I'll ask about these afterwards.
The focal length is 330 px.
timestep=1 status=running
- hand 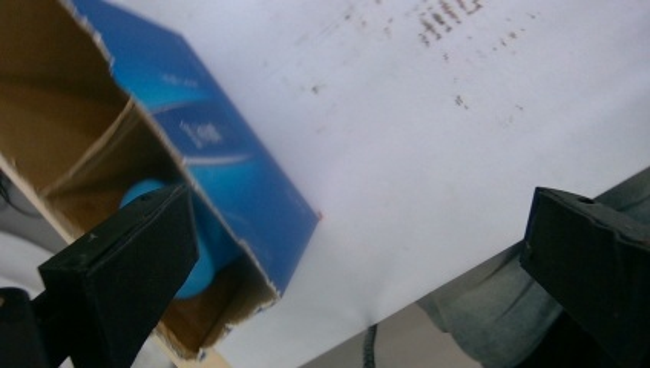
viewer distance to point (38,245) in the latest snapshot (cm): 42.0
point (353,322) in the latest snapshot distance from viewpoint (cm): 39.6
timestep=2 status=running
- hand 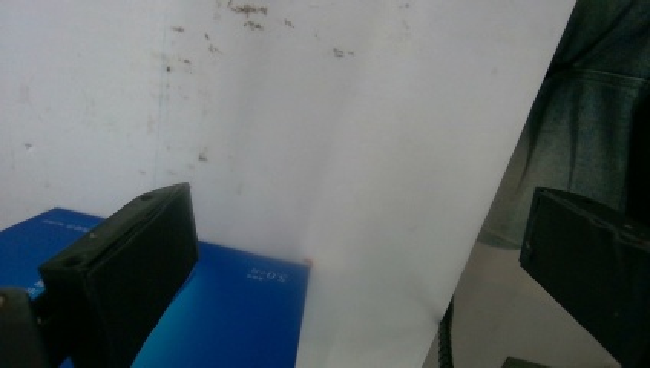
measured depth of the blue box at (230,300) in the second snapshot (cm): 25.1
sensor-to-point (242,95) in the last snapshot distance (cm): 27.1
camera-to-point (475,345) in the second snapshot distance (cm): 119.7
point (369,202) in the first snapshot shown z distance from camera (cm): 36.3
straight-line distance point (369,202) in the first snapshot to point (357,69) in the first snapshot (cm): 13.9
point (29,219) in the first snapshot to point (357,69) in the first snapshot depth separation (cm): 7.7
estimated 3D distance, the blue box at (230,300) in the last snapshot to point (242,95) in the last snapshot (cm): 16.1
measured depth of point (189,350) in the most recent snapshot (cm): 20.3
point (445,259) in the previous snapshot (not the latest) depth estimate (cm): 36.7
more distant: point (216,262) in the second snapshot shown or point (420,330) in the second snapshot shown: point (420,330) in the second snapshot shown
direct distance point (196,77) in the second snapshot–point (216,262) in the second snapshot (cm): 15.6
